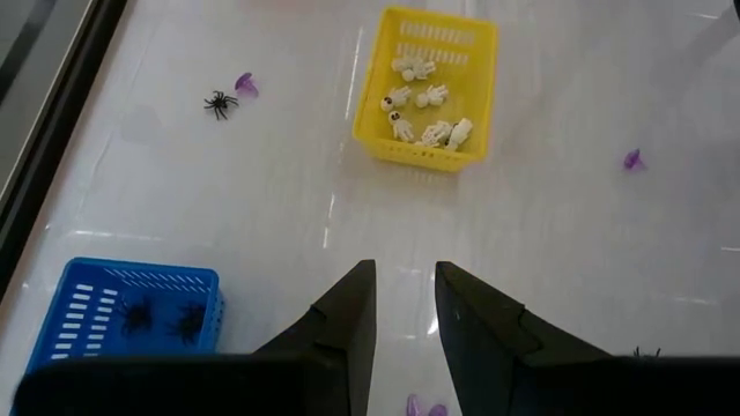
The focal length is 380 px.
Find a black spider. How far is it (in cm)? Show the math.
Pixel: (189, 325)
Edges: (180, 335), (195, 304)
Size in the image = sqrt((195 - 180)**2 + (335 - 304)**2) = 34 px
Physical size ~ 2.7 cm
Depth = focal length * physical size / size in the image = 380 * 2.7 / 34 = 30.2 cm
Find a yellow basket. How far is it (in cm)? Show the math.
Pixel: (453, 41)
Edges: (365, 78), (491, 100)
Size in the image = sqrt((491 - 365)**2 + (100 - 78)**2) = 128 px
Physical size ~ 11.3 cm
Depth = focal length * physical size / size in the image = 380 * 11.3 / 128 = 33.5 cm
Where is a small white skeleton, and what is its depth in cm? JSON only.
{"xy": [397, 98], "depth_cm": 37.3}
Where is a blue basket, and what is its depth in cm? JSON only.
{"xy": [104, 284], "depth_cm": 29.5}
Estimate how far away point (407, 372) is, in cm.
30.3
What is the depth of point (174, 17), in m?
0.417
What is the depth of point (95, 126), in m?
0.370
